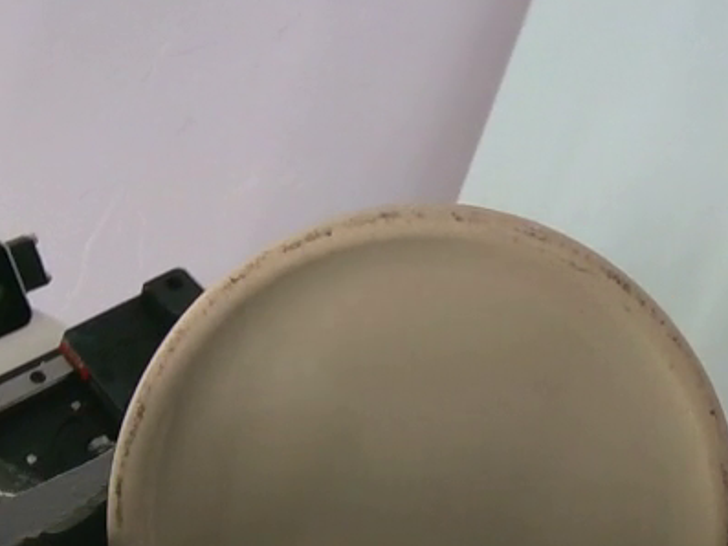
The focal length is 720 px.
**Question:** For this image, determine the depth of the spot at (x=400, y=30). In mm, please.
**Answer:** I'd estimate 806 mm.

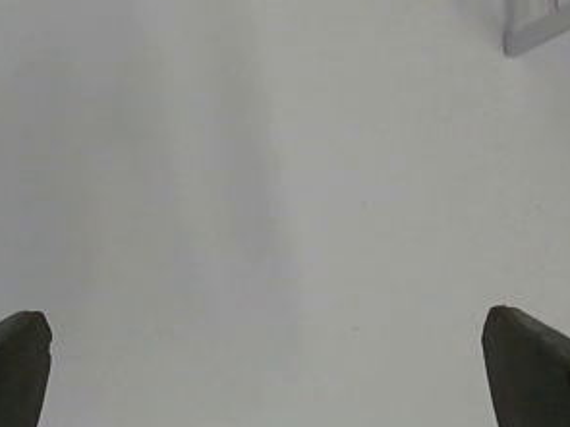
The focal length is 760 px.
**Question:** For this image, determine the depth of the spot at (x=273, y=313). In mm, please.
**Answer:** I'd estimate 340 mm.

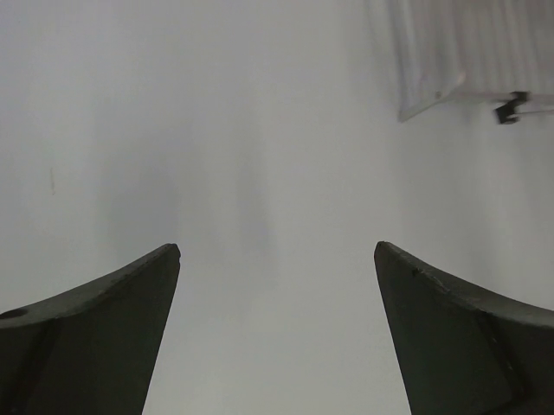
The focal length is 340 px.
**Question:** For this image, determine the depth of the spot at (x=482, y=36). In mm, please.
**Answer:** I'd estimate 431 mm.

